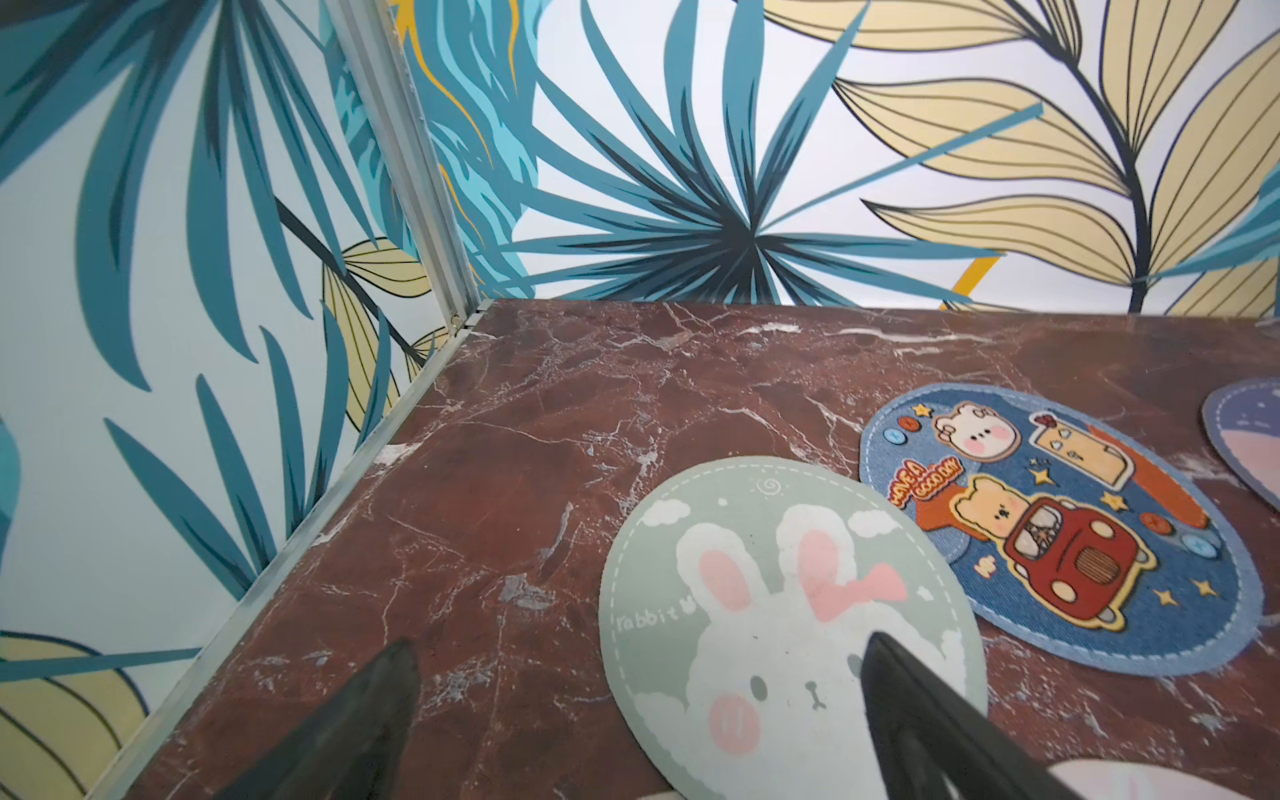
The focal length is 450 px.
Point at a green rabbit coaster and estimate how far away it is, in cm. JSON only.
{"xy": [762, 624], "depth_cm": 21.8}
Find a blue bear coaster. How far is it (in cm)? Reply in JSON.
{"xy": [1074, 527], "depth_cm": 24.4}
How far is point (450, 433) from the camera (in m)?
0.332
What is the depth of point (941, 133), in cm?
35.7
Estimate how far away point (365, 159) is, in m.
0.387
